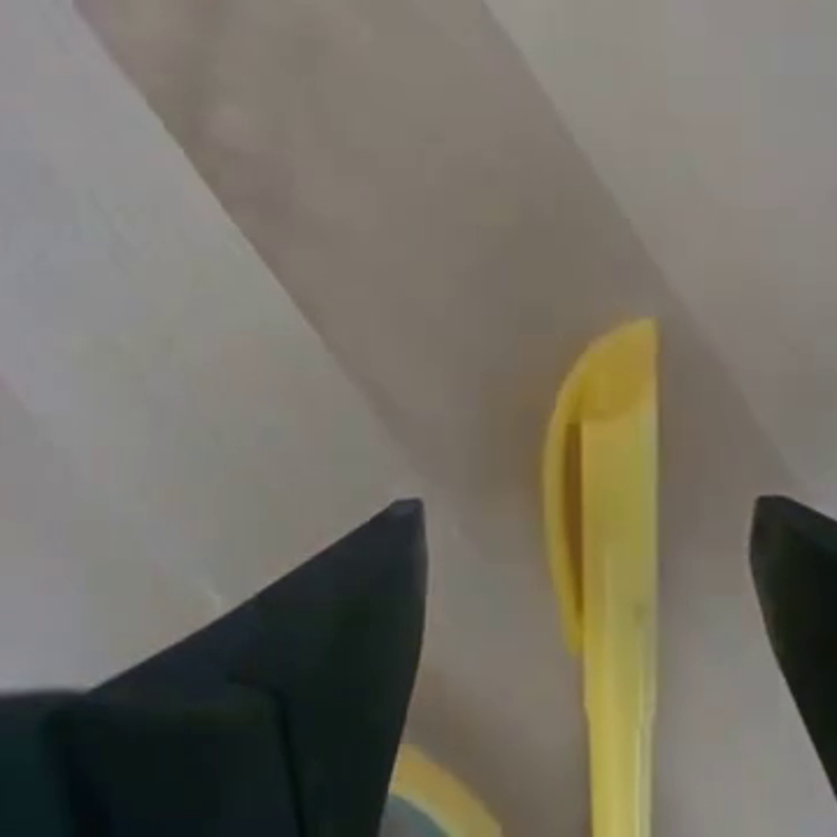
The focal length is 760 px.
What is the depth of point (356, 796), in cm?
7.7
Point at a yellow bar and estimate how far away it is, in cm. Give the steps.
Location: (605, 547)
Endpoints: (552, 577), (656, 577)
Size in pixels = 656 - 552 = 104 px
True size ~ 1.7 cm
Depth = focal length * true size / size in pixels = 760 * 1.7 / 104 = 12.4 cm
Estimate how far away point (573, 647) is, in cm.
12.7
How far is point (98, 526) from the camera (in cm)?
12.4
